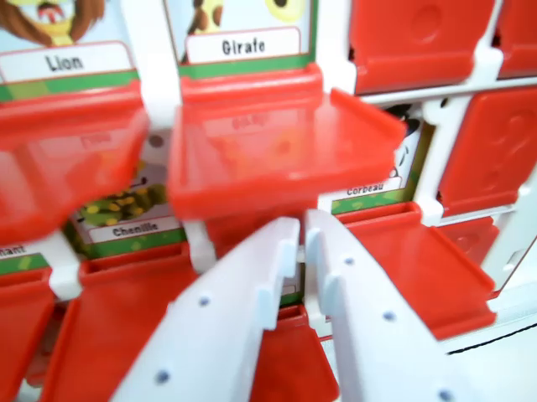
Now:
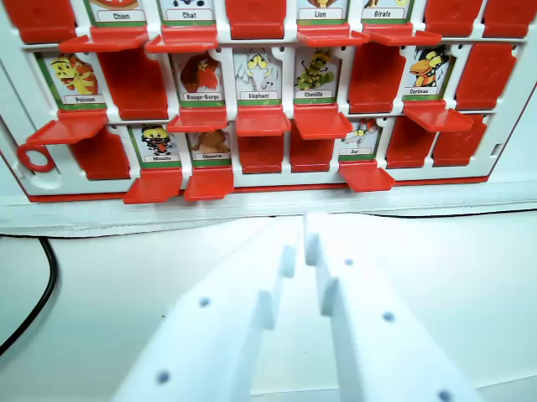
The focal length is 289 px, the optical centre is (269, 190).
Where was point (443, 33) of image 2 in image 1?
[402, 83]
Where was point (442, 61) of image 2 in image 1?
[406, 131]
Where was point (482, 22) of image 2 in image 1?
[493, 44]
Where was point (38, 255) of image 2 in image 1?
out of view
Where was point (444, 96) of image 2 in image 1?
[416, 195]
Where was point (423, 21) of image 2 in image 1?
[350, 57]
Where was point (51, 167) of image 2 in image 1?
out of view
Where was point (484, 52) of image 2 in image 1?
[498, 109]
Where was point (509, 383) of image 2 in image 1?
out of view
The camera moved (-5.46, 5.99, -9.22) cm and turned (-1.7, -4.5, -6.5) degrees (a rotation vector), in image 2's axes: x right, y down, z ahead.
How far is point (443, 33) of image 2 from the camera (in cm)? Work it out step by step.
Same point in image 1: (402, 83)
Lens distortion: small
Corrected for the turn = (402, 83) rotated by (1.7, 4.5, 6.5) degrees = (445, 86)
Parallax in y = 86 - 33 = 53 px
Pixels from centre = 86 - 190 = -104 px
Depth = (focal length · move down - pixels from centre · move ahead) / parallax = (289 · 5.99 - (-104) · (-9.22)) / 53 = (1731.11 - 958.88) / 53 = 772.23 / 53 = 14.6 cm
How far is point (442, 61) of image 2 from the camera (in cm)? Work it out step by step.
Same point in image 1: (406, 131)
Lens distortion: small
Corrected for the turn = (406, 131) rotated by (1.7, 4.5, 6.5) degrees = (443, 137)
Parallax in y = 137 - 61 = 76 px
Pixels from centre = 137 - 190 = -53 px
Depth = (focal length · move down - pixels from centre · move ahead) / parallax = (289 · 5.99 - (-53) · (-9.22)) / 76 = (1731.11 - 488.66) / 76 = 1242.45 / 76 = 16.3 cm
